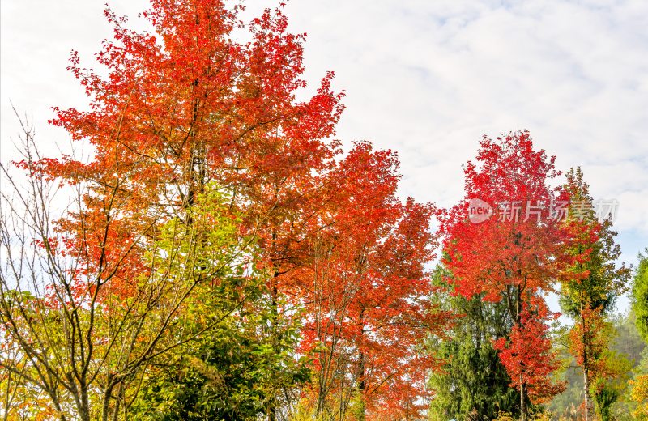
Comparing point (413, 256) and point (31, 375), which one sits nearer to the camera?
point (31, 375)

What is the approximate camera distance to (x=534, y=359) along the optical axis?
14.7 metres

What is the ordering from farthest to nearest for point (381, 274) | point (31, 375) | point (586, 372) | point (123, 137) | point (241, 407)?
point (586, 372)
point (381, 274)
point (123, 137)
point (241, 407)
point (31, 375)

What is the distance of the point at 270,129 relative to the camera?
898cm

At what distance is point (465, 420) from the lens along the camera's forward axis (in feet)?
63.0

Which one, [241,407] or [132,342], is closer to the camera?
[132,342]

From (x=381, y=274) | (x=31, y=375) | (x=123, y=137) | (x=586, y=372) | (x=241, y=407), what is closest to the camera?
(x=31, y=375)

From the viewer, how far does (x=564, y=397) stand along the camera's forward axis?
179ft

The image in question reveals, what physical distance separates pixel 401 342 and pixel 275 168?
7639 mm

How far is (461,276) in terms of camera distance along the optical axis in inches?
648

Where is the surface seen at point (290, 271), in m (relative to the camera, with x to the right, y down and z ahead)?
(-0.68, 1.24, 9.60)

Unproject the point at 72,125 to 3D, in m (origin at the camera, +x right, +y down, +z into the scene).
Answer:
(-4.34, -1.46, 8.16)

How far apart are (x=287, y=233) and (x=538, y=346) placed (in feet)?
32.2

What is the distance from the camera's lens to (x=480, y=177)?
51.3 ft

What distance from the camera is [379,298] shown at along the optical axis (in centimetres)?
1261

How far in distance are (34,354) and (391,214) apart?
35.2 ft

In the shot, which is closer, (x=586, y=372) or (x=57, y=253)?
(x=57, y=253)

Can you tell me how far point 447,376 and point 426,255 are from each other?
8.50m

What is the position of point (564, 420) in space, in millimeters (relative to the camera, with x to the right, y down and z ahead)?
(6947, 6060, 13633)

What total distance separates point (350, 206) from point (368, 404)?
7649 millimetres

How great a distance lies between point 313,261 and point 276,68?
3.76m

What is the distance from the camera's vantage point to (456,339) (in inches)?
797

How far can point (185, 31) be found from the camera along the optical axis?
28.9ft
